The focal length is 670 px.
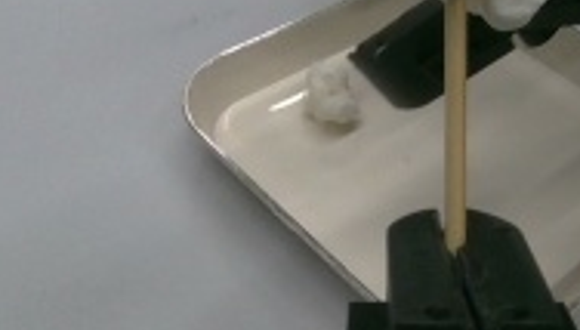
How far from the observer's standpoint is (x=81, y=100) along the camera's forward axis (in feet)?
0.868

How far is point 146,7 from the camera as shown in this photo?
0.307m

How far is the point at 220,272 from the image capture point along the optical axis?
0.675 ft

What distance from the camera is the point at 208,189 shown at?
0.754 feet

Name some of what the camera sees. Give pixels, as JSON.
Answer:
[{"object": "thin wooden stick", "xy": [458, 118]}]

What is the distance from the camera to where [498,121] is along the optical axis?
9.77 inches

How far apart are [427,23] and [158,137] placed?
0.375ft

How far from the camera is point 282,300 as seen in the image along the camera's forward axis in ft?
0.648

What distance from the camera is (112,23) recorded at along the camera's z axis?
0.300 metres

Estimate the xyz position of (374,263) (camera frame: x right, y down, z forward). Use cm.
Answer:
(2.6, 3.1, 20.4)

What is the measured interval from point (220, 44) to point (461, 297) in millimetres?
222

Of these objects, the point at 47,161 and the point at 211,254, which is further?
the point at 47,161

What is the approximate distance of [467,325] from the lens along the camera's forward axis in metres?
0.076

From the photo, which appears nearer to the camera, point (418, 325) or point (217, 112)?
point (418, 325)

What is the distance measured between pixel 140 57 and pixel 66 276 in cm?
10.8

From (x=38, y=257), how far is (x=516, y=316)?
171mm

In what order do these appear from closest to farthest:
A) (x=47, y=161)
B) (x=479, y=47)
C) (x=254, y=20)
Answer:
1. (x=479, y=47)
2. (x=47, y=161)
3. (x=254, y=20)

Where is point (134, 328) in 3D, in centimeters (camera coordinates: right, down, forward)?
(-4.3, 4.6, 19.3)
